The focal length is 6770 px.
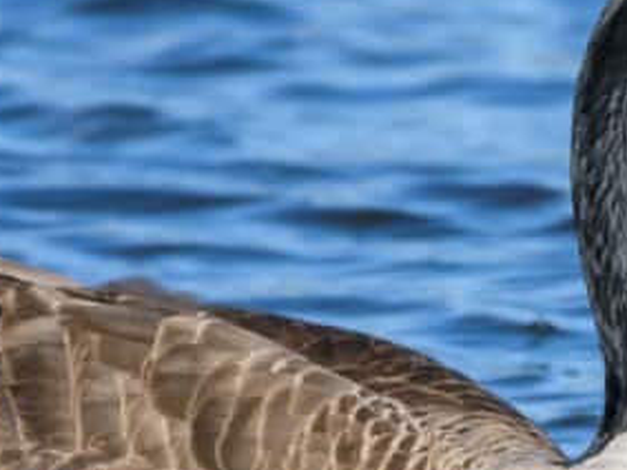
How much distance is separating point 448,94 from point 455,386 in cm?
1159

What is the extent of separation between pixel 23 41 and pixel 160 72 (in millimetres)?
887

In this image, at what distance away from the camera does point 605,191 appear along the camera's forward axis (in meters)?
19.4

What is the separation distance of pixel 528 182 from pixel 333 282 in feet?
8.44

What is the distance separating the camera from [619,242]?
1945 cm

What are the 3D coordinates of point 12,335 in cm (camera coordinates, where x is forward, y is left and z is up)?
(1951, 87, -29)

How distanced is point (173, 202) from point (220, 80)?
3322 millimetres

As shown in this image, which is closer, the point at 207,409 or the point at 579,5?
the point at 207,409

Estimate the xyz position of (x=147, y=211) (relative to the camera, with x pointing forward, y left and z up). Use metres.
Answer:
(28.77, 0.71, 0.10)

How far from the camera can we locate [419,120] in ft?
102

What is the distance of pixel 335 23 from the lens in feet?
110

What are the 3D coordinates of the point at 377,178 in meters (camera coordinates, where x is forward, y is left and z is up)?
(29.69, -0.28, 0.25)

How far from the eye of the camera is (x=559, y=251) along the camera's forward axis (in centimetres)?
2834

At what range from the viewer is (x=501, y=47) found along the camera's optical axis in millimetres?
32866

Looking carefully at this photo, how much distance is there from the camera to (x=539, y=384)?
25.2 m

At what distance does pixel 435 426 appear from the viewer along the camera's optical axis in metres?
19.6

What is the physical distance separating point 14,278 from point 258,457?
1108 millimetres

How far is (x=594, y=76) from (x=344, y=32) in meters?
14.1

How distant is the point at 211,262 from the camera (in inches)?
1086
